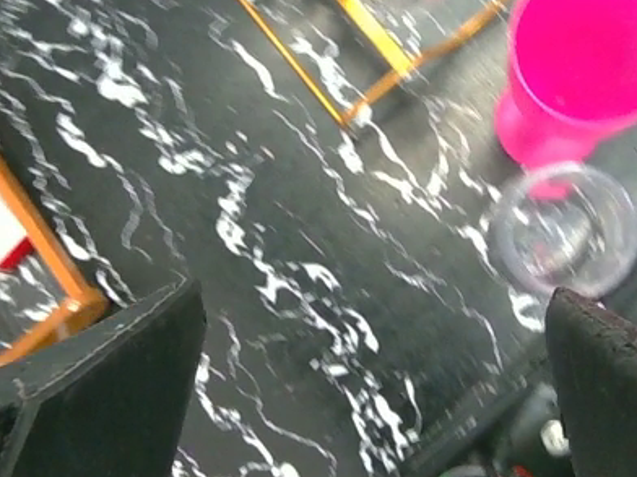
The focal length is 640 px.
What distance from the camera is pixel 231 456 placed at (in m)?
0.479

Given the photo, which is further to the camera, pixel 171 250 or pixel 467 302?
pixel 171 250

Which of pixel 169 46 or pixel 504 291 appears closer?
pixel 504 291

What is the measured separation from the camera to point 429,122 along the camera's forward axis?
0.459m

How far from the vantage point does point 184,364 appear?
142 millimetres

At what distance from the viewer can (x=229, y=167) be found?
488 mm

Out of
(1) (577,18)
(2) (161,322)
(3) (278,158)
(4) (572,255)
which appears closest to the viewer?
(2) (161,322)

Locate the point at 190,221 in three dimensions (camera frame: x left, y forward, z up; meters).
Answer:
(0.095, 0.493, 0.013)

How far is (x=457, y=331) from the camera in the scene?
1.475 ft

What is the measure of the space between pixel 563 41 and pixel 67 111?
37.7 cm

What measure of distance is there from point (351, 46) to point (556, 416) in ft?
1.001

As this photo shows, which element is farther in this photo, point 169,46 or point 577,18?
point 169,46

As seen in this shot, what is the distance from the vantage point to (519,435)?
0.437 m

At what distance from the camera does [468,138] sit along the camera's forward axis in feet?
1.486

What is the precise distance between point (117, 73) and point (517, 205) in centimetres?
35.7

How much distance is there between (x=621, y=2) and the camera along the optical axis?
30.6cm

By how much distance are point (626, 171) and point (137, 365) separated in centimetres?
40.7

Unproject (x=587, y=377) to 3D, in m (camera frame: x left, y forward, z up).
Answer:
(-0.050, 0.115, -0.026)

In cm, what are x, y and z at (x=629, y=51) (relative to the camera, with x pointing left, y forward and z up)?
(-16.5, 32.1, 10.0)

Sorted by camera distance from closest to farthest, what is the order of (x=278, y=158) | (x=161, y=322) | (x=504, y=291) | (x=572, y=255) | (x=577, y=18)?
(x=161, y=322) < (x=572, y=255) < (x=577, y=18) < (x=504, y=291) < (x=278, y=158)

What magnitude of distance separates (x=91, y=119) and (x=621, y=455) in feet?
1.602

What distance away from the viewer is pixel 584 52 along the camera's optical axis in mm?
353

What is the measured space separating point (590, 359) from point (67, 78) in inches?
19.60
